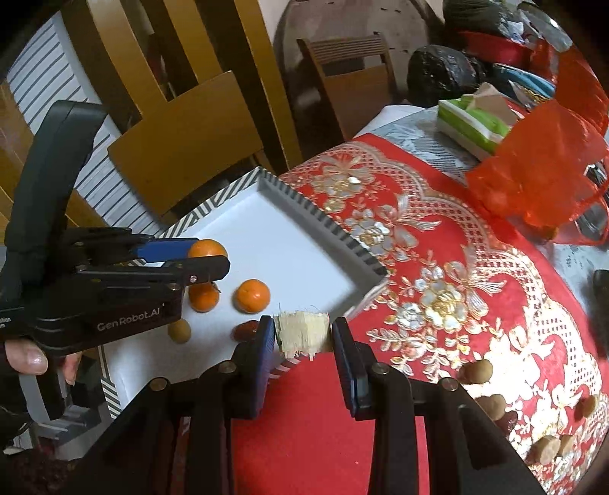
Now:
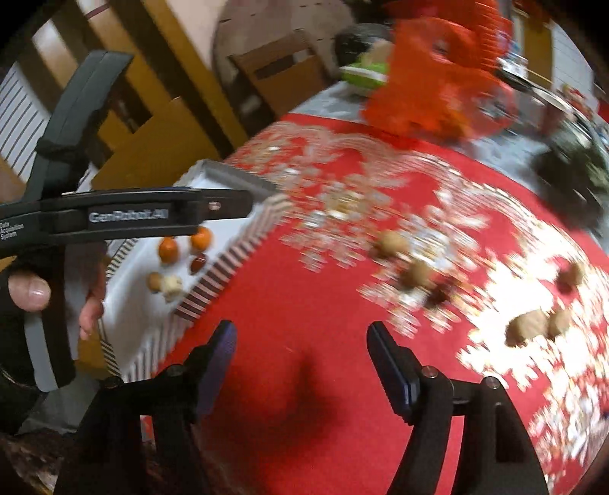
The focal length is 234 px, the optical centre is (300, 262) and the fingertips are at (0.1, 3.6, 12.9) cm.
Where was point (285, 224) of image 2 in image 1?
[372, 312]
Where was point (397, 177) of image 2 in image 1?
[495, 278]
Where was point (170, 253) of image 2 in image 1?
[207, 302]
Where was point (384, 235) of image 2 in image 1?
[476, 357]
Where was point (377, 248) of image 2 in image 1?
[465, 369]
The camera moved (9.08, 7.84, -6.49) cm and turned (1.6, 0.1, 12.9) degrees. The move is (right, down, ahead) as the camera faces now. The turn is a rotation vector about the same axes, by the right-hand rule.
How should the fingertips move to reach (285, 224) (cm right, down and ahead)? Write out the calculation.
Same point in image 1: (372, 312)
Lens distortion: small
Without the rotation = (372, 312) rotated by (-1.6, -0.1, -12.9) degrees = (382, 301)
Shift in x = 382 − 285 = 97 px
Pixels from centre = 382 − 300 = 82 px
Depth = (focal length × move right − pixels from centre × move ahead) / shift = (234 × 9.08 − 82 × (-6.49)) / 97 = (2124.72 − (-532.18)) / 97 = 2656.9 / 97 = 27.4 cm
Right of the camera = (x − centre x) × depth / focal length = (285 − 300) × 27.4 / 234 = -1.8 cm
Down from the camera = (y − centre y) × depth / focal length = (224 − 262) × 27.4 / 234 = -4.4 cm
From the fingertips = (right, down, depth) − fingertips = (-1.8, -4.4, 27.4) − (0.1, 3.6, 12.9) = (-1.9, -8.0, 14.5) cm
Between the fingers? no
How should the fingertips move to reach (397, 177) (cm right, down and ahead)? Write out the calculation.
Same point in image 1: (495, 278)
Lens distortion: too large to triangulate
Depth ≈ 25.1 cm
Right of the camera ≈ 11.8 cm
Down from the camera ≈ -10.3 cm
From the fingertips = (right, down, depth) − fingertips = (11.8, -10.3, 25.1) − (0.1, 3.6, 12.9) = (11.7, -13.9, 12.2) cm
Between the fingers? no
